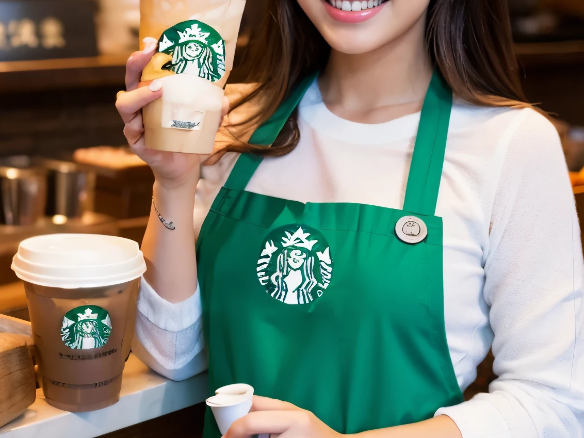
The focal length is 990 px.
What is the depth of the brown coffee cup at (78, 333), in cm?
120.5
